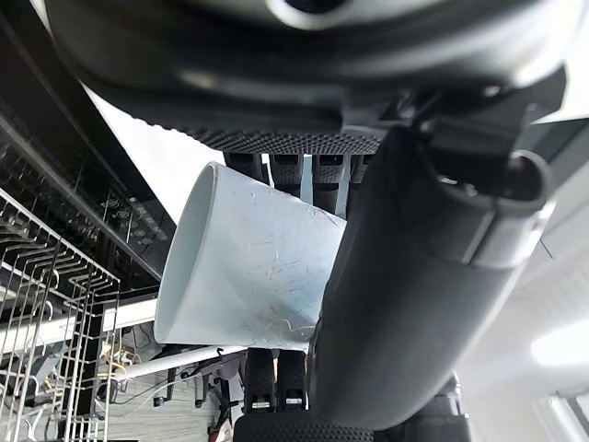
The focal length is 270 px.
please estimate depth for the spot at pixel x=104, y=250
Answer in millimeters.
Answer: 493 millimeters.
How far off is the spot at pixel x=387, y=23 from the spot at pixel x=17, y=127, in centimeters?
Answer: 40.2 centimeters.
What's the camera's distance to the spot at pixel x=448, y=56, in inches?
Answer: 1.5 inches.
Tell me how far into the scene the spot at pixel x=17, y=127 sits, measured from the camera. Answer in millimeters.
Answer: 276 millimeters.
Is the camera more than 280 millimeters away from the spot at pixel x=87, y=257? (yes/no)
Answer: Yes.
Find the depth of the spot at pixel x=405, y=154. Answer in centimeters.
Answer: 4.5 centimeters.
